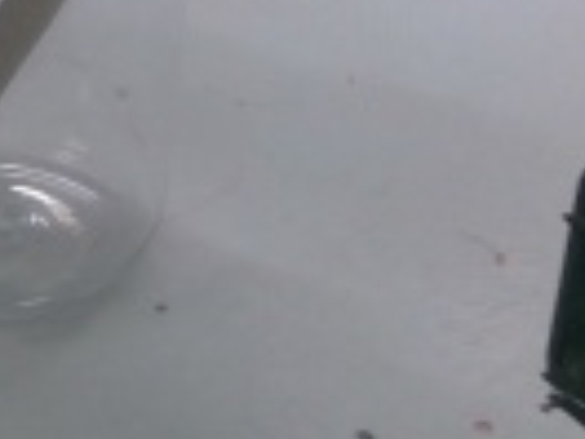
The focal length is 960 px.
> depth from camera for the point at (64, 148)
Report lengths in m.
0.162
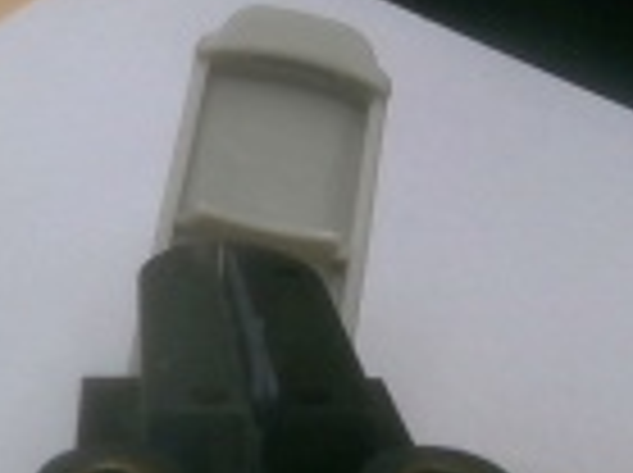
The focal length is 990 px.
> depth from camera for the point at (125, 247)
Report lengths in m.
0.302
